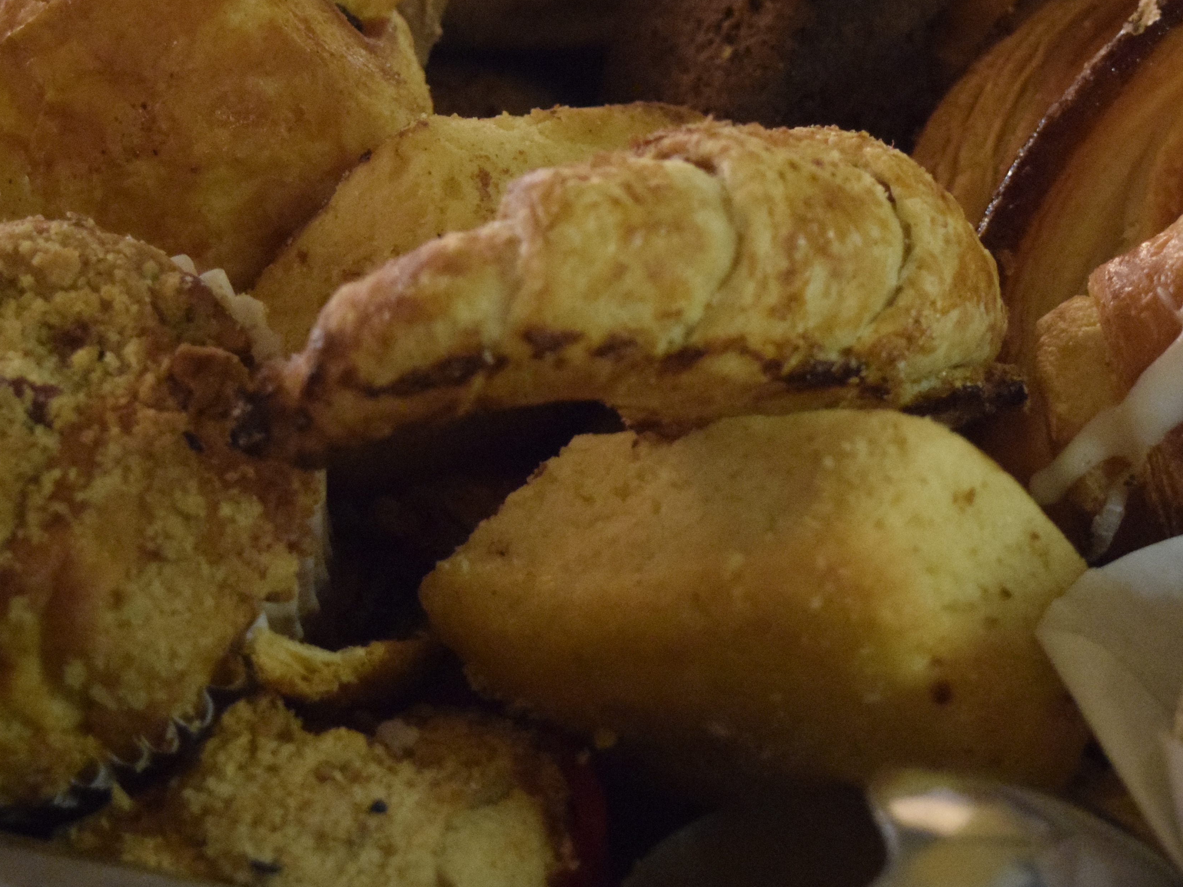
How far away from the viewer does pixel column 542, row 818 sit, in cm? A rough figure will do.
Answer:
25 centimetres.
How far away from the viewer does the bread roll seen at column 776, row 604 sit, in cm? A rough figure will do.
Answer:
24 centimetres.
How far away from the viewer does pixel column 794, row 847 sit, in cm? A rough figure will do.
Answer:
25 centimetres.
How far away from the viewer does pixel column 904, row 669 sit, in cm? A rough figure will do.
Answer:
24 centimetres.
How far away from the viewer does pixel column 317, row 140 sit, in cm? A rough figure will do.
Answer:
29 centimetres.
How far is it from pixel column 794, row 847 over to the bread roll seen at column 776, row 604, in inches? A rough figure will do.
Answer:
1 inch.
